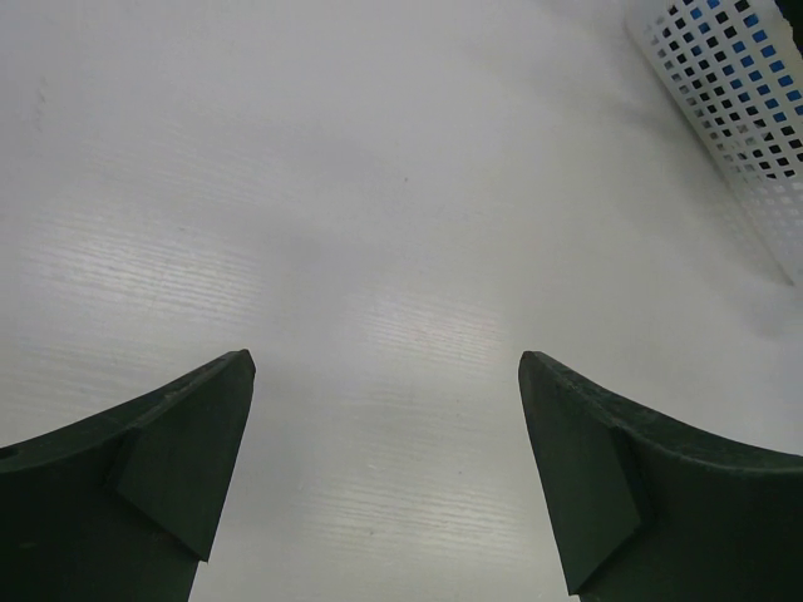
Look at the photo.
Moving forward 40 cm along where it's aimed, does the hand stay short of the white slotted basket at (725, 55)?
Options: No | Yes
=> No
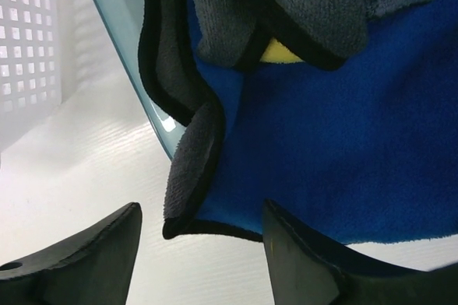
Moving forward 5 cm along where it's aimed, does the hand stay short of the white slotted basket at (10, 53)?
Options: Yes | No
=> Yes
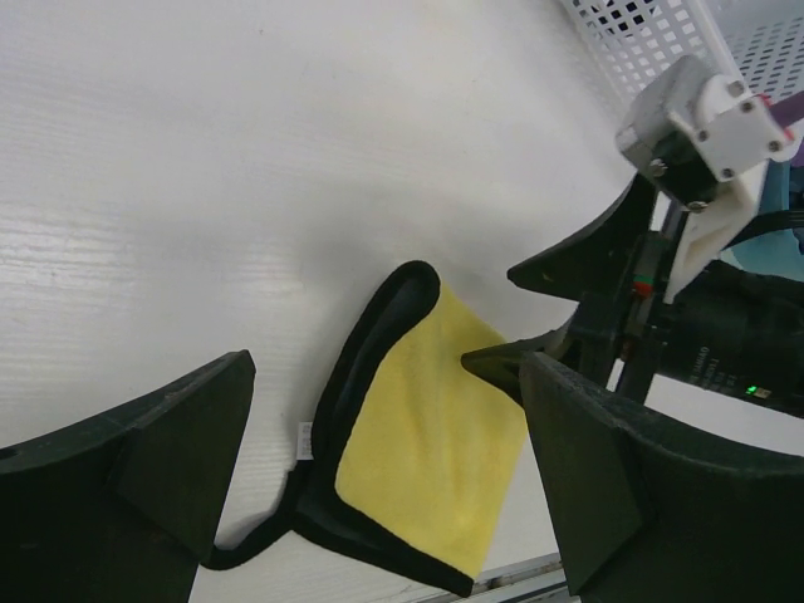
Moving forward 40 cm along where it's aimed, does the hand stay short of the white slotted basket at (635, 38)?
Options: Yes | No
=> No
